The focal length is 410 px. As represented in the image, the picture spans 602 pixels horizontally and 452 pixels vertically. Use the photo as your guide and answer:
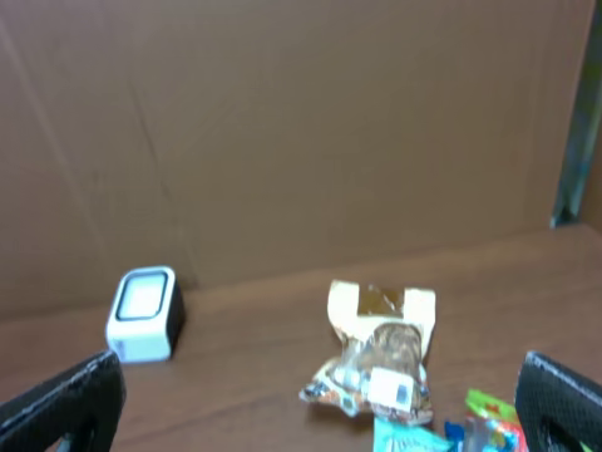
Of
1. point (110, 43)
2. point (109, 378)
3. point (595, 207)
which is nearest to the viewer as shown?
point (109, 378)

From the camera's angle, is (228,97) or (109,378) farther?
(228,97)

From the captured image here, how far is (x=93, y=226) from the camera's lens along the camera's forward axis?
2.278 feet

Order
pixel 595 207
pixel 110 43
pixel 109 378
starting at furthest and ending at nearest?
1. pixel 595 207
2. pixel 110 43
3. pixel 109 378

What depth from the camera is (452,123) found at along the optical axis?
64.5 cm

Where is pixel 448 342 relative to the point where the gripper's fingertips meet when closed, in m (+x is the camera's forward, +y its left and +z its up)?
(0.463, -0.202, -0.127)

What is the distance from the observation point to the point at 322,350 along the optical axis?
0.581 meters

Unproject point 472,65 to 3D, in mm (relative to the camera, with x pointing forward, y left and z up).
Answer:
(601, -259, 242)

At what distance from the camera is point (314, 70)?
58.9 cm

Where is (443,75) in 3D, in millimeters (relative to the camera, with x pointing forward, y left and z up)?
(605, -216, 227)

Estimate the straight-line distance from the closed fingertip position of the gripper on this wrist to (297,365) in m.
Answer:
0.497

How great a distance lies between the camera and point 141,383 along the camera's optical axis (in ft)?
1.912

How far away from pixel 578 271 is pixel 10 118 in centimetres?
89.7

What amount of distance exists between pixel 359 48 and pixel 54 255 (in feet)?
2.001

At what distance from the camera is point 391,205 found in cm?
71.1

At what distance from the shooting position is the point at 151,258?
73.1 centimetres

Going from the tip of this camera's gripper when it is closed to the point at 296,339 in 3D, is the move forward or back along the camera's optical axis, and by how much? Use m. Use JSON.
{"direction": "forward", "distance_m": 0.513}

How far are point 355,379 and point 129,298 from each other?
0.367 metres

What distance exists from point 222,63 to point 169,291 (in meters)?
0.346

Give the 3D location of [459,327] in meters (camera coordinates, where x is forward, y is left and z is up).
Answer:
(0.579, -0.230, -0.146)

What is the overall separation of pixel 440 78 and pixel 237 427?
56.3cm

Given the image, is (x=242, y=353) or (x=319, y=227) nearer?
(x=242, y=353)

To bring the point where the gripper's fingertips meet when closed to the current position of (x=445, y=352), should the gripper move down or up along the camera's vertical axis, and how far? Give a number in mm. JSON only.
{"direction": "down", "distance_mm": 137}

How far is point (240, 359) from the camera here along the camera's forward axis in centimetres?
59.2

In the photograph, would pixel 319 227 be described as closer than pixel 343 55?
No

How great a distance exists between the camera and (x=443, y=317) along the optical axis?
60.1 cm

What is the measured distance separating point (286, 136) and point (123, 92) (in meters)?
0.242
